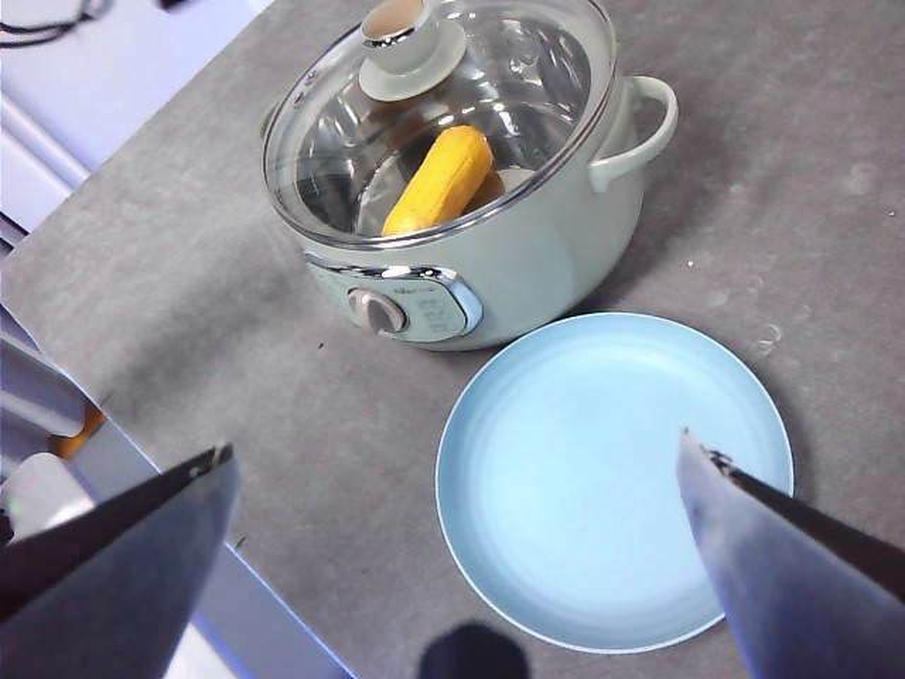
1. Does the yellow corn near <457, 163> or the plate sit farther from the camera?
yellow corn
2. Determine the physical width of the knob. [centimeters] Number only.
3.9
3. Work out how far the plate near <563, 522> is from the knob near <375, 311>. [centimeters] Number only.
16.9
